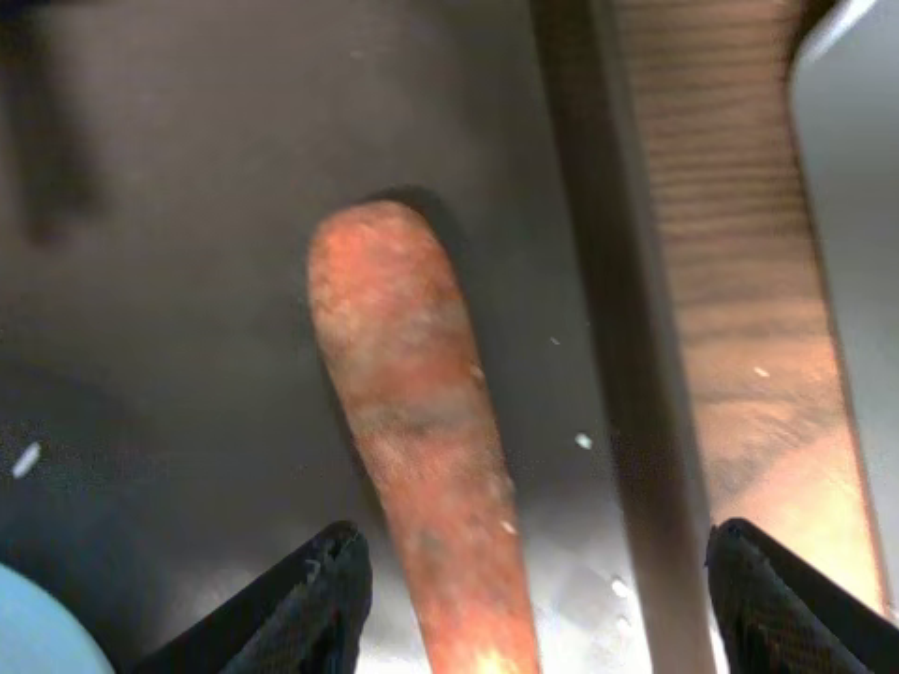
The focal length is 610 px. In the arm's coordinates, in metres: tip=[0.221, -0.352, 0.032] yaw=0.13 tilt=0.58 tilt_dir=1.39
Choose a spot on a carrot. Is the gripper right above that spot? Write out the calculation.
Carrot: at (386, 300)
Where the gripper would land: (512, 530)
Offset right in the image ~ -0.023 m
Offset up in the image ~ 0.041 m
Image right, in the arm's axes = (cos(yaw), sin(yaw)) = (cos(0.13), sin(0.13)) = (0.992, 0.130)
Image up, in the arm's axes = (-sin(yaw), cos(yaw)) = (-0.130, 0.992)
Move = offset right * image right + offset up * image up = -0.023 * (0.992, 0.130) + 0.041 * (-0.130, 0.992) = (-0.028, 0.038) m
New position = tip + move = (0.221, -0.352) + (-0.028, 0.038) = (0.193, -0.314) m
Distance to move = sqrt((-0.028)**2 + 0.038**2) = 0.047 m
Lined up (within 0.02 m)? 0.047 >= 0.02, so no
